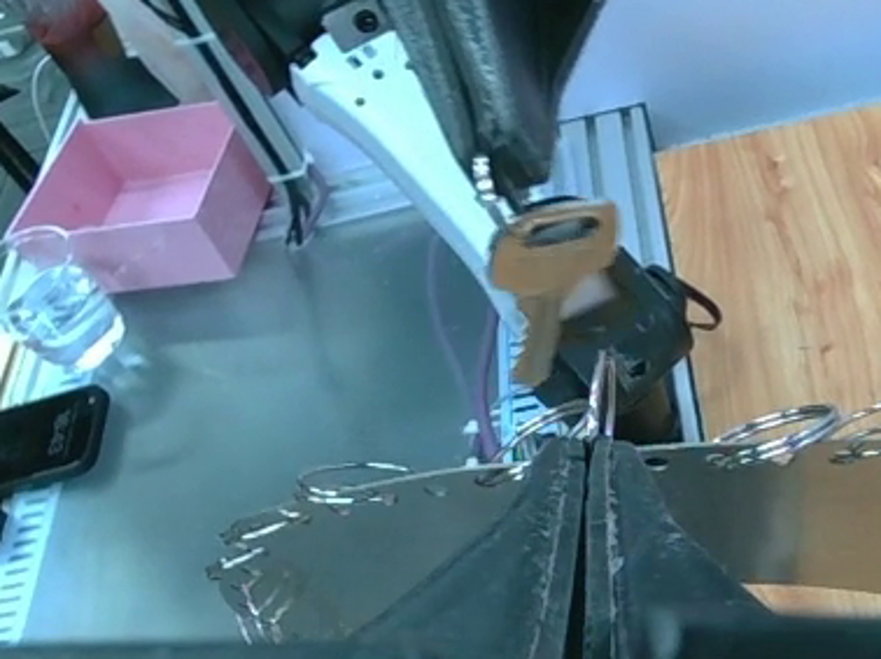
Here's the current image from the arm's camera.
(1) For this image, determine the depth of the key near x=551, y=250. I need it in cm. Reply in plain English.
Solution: From the lens, the key near x=551, y=250 is about 16.9 cm away.
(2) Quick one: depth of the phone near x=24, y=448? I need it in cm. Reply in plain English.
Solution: The estimated depth of the phone near x=24, y=448 from the camera is 74.3 cm.
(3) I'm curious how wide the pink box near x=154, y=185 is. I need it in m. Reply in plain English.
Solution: In reality, the pink box near x=154, y=185 is 0.202 m wide.
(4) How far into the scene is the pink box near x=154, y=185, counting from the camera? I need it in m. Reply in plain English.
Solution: The pink box near x=154, y=185 sits 0.912 m from the camera.
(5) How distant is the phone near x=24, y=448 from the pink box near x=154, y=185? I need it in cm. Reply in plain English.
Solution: Measured in 3D, the distance from the pink box near x=154, y=185 to the phone near x=24, y=448 is 28.1 cm.
